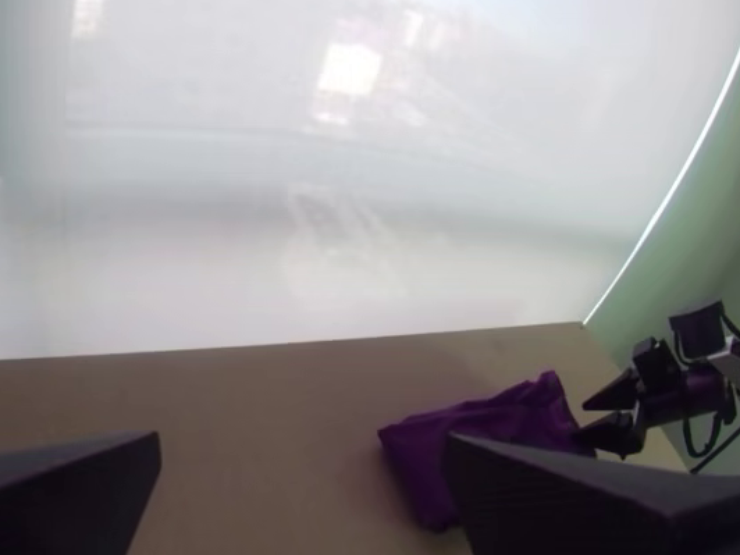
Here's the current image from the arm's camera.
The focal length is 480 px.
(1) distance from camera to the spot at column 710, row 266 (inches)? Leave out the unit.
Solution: 58.5
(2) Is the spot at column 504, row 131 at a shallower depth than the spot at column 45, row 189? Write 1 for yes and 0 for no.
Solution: 0
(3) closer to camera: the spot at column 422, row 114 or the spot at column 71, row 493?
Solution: spot at column 71, row 493
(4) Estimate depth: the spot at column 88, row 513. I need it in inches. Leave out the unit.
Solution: 2.5
